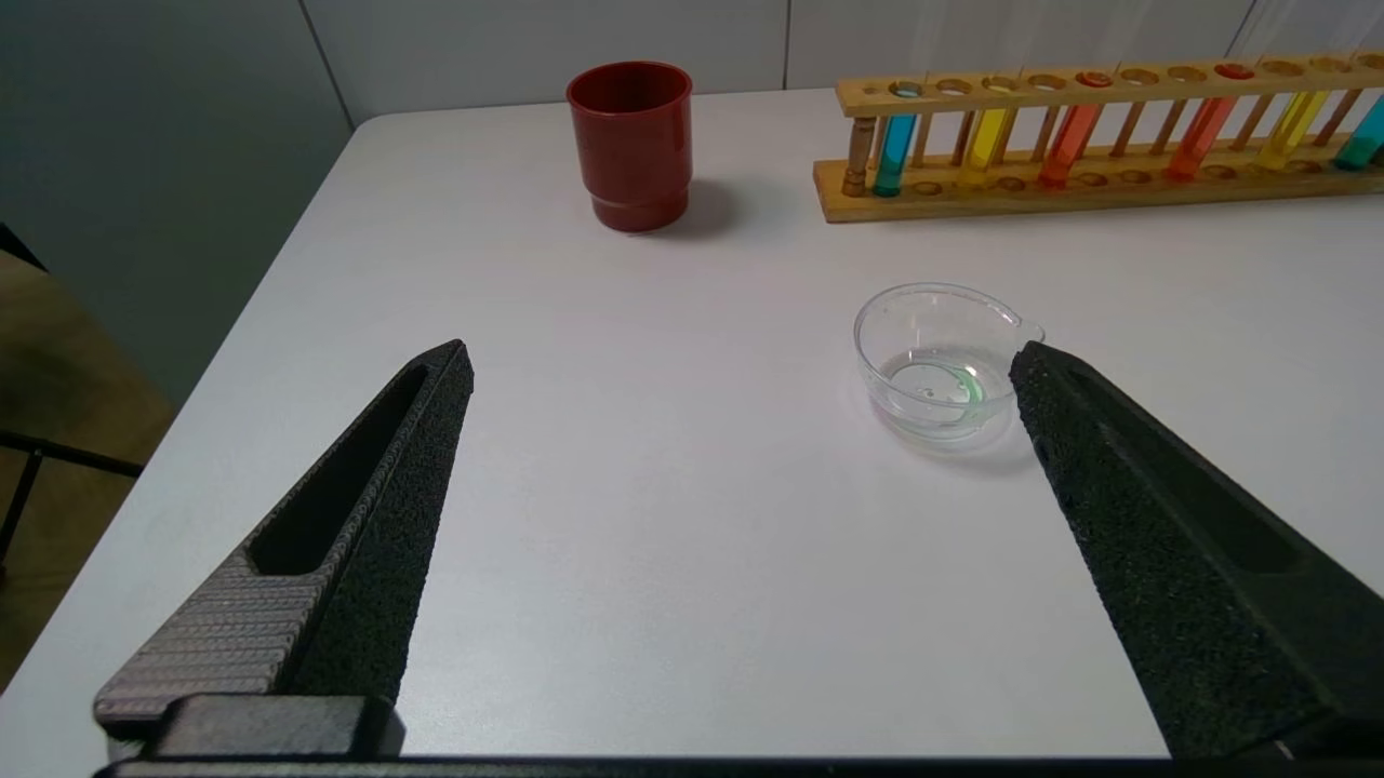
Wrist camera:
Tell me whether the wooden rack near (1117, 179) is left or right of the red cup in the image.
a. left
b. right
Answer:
b
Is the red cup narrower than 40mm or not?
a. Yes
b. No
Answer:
b
